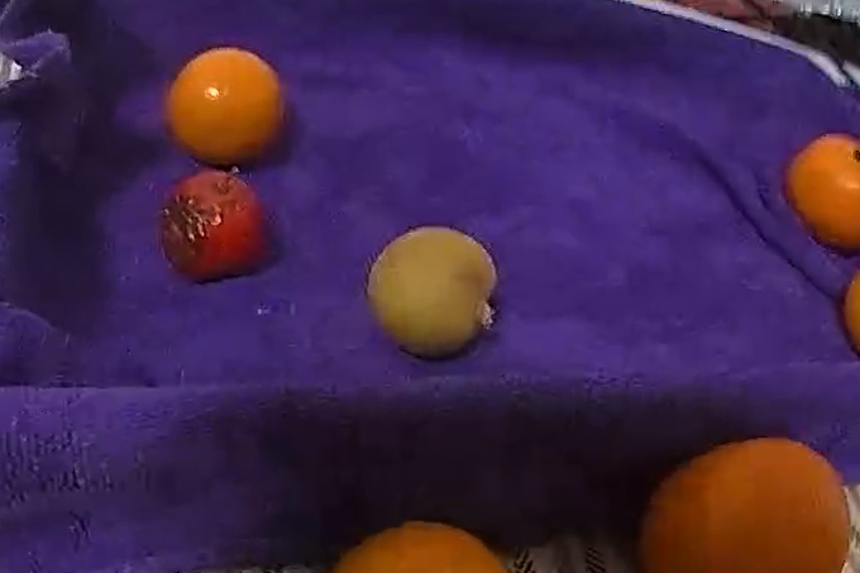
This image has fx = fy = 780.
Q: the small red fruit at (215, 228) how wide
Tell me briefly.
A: Something like 2.3 centimetres.
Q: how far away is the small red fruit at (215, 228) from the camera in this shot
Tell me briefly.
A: About 16.1 centimetres from the camera.
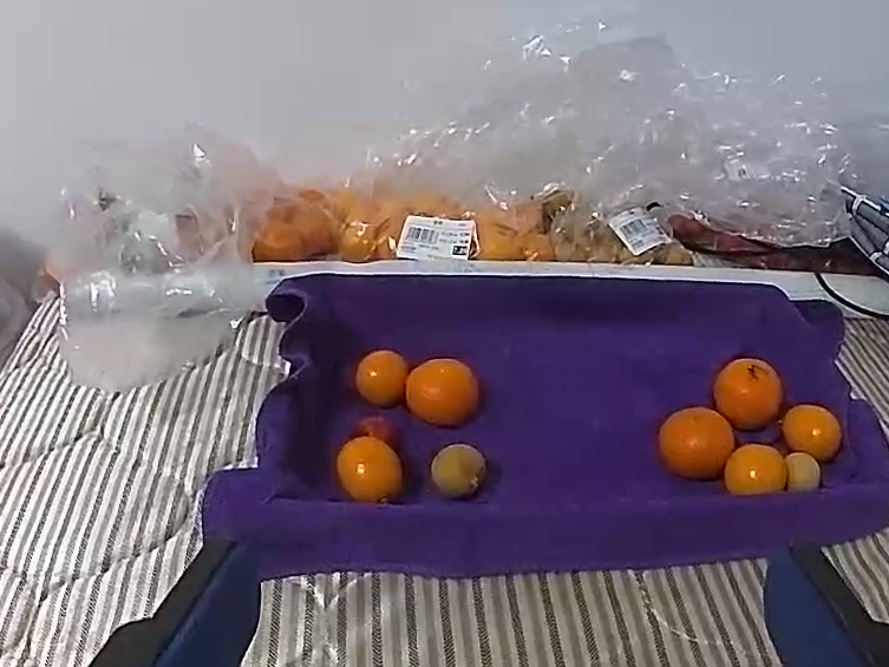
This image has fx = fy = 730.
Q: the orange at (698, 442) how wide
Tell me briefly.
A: Something like 4.2 centimetres.
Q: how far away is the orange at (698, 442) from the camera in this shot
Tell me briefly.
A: About 37.7 centimetres from the camera.
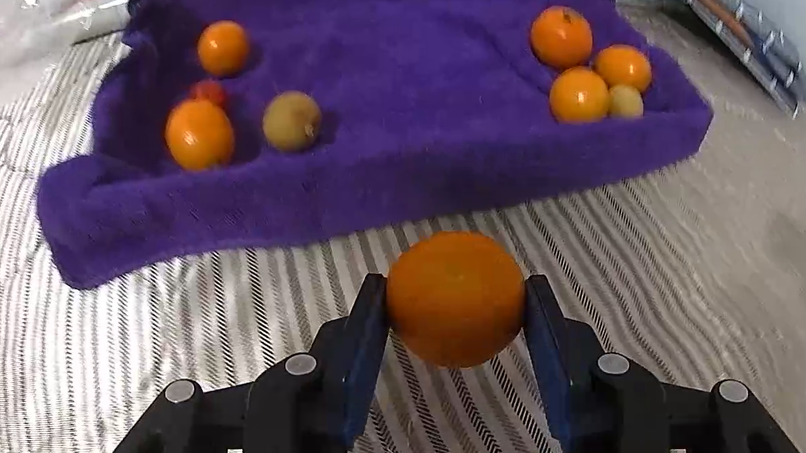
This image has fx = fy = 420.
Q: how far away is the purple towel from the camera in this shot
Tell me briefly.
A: About 23.7 centimetres from the camera.
